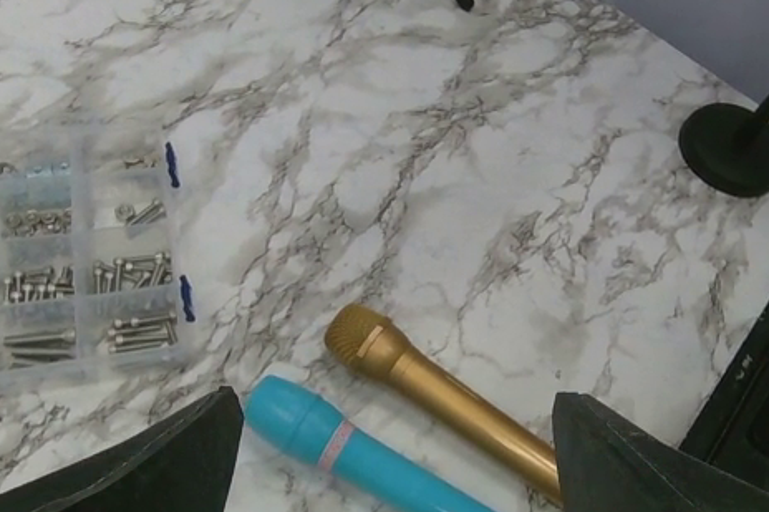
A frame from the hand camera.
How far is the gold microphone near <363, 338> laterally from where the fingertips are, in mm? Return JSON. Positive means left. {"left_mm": 38}
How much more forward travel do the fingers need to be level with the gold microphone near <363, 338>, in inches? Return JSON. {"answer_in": 7.9}
